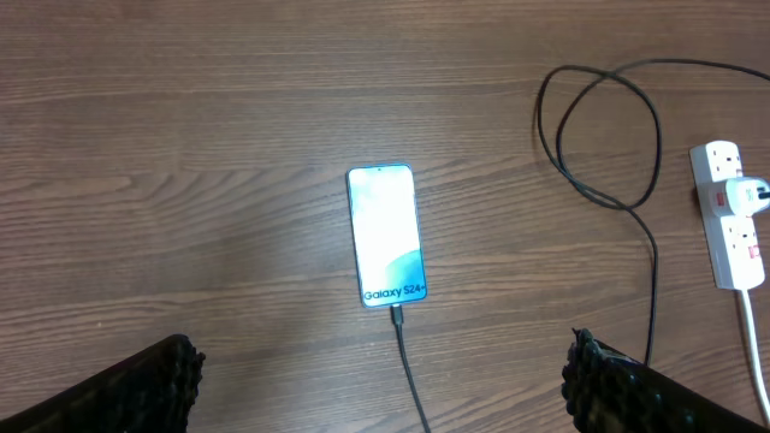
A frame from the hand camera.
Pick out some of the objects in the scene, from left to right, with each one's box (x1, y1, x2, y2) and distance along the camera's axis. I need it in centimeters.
1. smartphone: [348, 164, 427, 307], 44.1 cm
2. black cable: [391, 304, 431, 433], 44.0 cm
3. white power strip: [691, 141, 765, 290], 53.1 cm
4. white plug adapter: [704, 177, 770, 216], 50.5 cm

